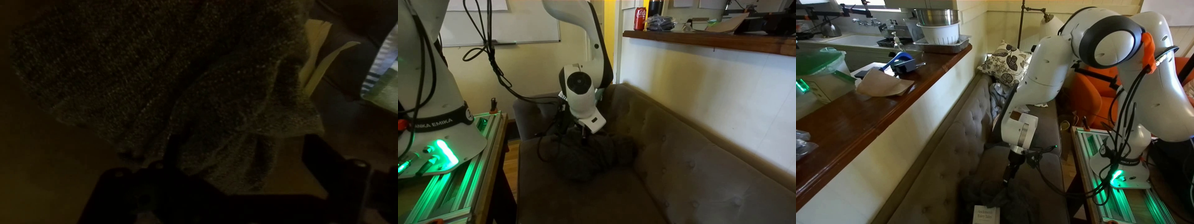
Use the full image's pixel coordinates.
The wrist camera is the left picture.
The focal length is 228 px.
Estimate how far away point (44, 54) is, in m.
0.193
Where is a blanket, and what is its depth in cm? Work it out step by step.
Location: (148, 68)
Edges: (33, 97), (307, 97)
Size in pixels = 307 - 33 = 274 px
Physical size ~ 25.6 cm
Distance = focal length * physical size / size in pixels = 228 * 25.6 / 274 = 21.3 cm
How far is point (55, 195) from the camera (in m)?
0.301
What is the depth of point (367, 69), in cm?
45.1
